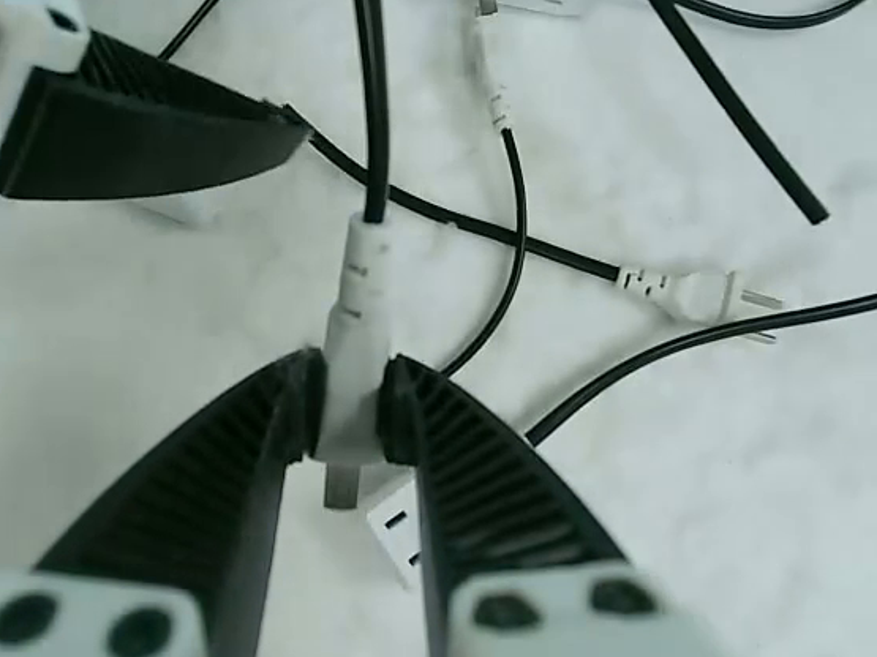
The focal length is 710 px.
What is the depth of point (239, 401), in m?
0.117
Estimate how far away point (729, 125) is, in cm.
25.9
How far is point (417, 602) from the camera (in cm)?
21.4
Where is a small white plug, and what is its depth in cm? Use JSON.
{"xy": [707, 297], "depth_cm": 23.6}
